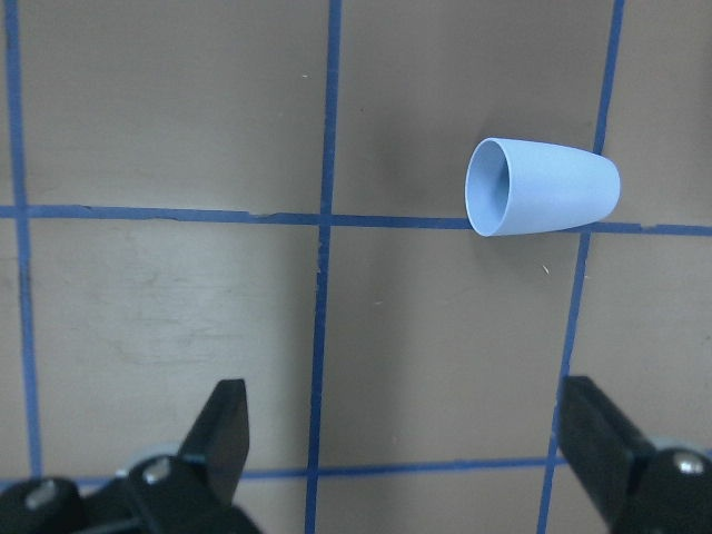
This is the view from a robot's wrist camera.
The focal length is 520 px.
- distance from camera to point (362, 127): 16.9 in.
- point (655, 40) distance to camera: 17.6 in.
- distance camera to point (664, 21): 17.5 in.
